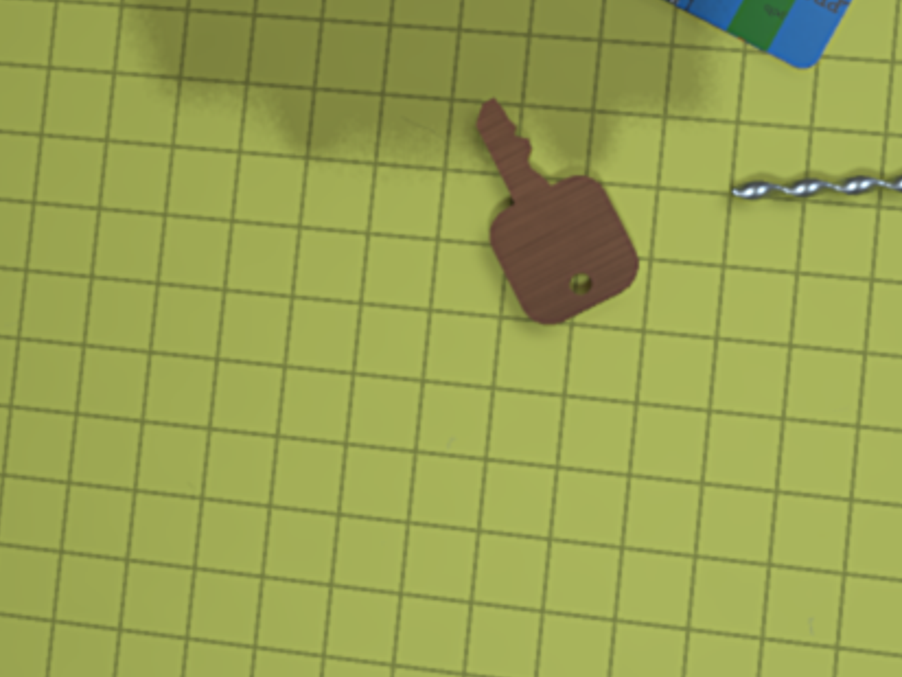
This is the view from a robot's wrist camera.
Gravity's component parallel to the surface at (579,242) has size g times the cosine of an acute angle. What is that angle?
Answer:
Approx. 90°.
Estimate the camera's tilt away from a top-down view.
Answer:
Approx. 8°.
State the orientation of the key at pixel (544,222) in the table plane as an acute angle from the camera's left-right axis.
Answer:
Approx. 64°.
